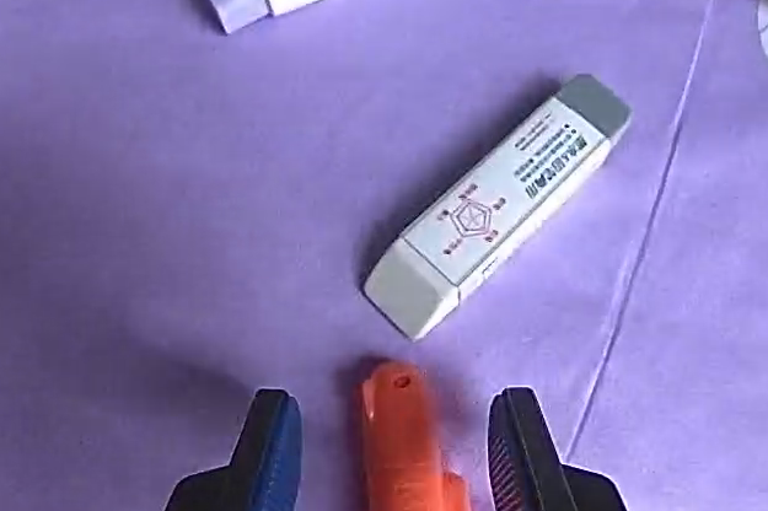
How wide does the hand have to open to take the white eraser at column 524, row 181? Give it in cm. 1.7
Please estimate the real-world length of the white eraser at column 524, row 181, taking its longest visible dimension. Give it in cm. 6.4
